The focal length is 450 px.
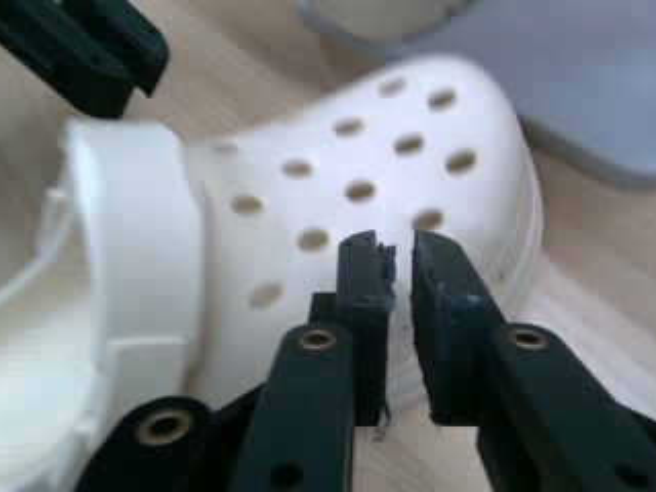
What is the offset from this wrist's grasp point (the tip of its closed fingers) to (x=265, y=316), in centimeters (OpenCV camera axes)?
(-3.2, 1.1, 0.1)

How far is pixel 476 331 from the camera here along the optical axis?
0.242 ft

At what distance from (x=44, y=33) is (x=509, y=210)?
14.6cm

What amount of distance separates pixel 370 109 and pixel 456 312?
95 mm

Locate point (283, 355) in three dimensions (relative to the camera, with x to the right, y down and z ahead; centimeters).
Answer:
(-0.6, 1.6, 6.7)

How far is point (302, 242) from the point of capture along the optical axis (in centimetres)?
12.5

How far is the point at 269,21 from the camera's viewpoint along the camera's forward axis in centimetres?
29.1

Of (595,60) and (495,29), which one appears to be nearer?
(595,60)

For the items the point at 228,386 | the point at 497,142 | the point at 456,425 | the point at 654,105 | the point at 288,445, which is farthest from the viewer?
the point at 654,105

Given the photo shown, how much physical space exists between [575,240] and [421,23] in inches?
5.40

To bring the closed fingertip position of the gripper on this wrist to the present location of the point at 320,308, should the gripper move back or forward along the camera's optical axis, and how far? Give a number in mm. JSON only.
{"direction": "back", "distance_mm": 25}

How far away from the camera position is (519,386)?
0.194 feet

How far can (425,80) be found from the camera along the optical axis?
149 millimetres

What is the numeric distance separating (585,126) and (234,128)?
0.179m

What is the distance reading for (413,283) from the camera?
0.307ft

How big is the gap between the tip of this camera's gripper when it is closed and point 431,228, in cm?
1.8

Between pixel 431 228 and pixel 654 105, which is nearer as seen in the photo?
pixel 431 228

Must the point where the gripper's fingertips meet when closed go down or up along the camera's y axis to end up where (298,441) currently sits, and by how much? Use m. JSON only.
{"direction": "down", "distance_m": 0.016}

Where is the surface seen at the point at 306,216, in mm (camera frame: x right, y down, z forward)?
(-6, -9, 130)

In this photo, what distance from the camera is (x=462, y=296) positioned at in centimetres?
7.6

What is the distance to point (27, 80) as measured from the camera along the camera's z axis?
13.15 inches

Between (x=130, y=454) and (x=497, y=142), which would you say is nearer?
(x=130, y=454)

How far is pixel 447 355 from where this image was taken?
0.075m

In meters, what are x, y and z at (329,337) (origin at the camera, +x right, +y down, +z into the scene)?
(0.000, 0.015, 0.071)

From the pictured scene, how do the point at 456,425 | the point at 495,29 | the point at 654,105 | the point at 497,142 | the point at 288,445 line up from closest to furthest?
the point at 288,445, the point at 456,425, the point at 497,142, the point at 654,105, the point at 495,29

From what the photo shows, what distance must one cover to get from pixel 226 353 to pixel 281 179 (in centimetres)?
5.8

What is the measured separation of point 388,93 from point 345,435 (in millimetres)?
127
